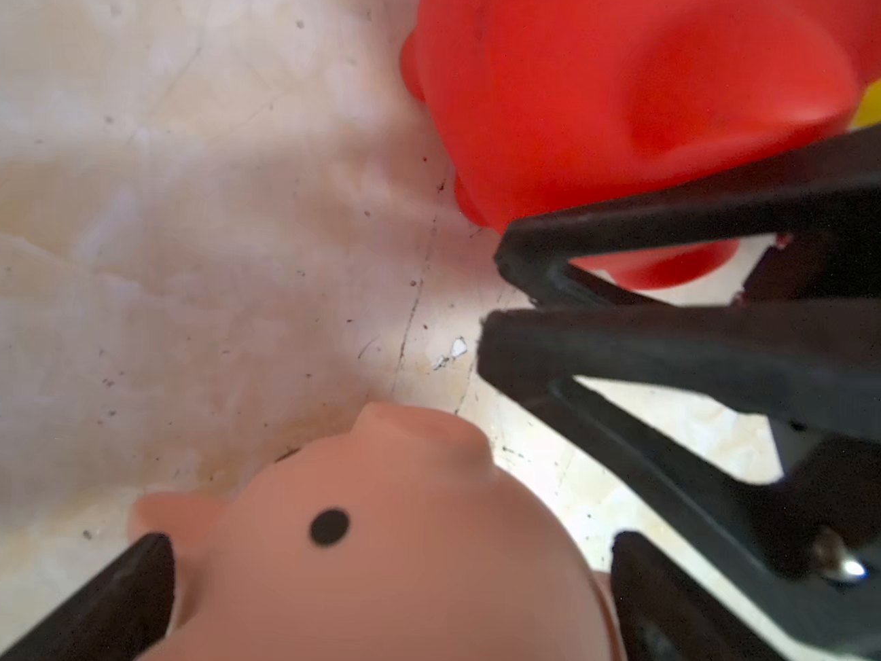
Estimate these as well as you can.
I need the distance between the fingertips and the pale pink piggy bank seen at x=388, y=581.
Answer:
Distance is 0.022 m.
